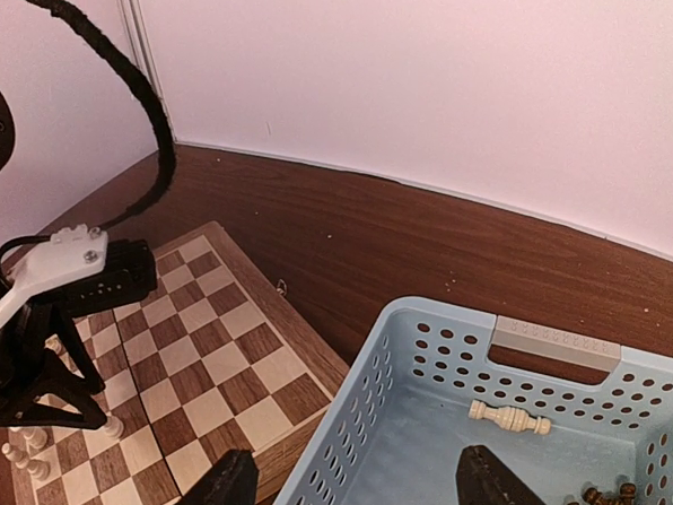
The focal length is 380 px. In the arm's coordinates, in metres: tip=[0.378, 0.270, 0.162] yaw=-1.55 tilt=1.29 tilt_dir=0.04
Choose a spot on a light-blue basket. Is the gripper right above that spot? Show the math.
Light-blue basket: pixel (348, 450)
Where the gripper would land: below the image
Offset right in the image ~ -0.015 m
Offset up in the image ~ 0.052 m
Image right, in the arm's axes = (cos(yaw), sin(yaw)) = (cos(-1.55), sin(-1.55)) = (0.021, -1.000)
Image up, in the arm's axes = (-sin(yaw), cos(yaw)) = (1.000, 0.021)
Move = offset right * image right + offset up * image up = -0.015 * (0.021, -1.000) + 0.052 * (1.000, 0.021) = (0.052, 0.016) m
Target = tip + move = (0.378, 0.270) + (0.052, 0.016) = (0.430, 0.286) m
Length of the move = sqrt(0.052**2 + 0.016**2) = 0.054 m
Lined up (within 0.02 m)? 0.054 >= 0.02, so no
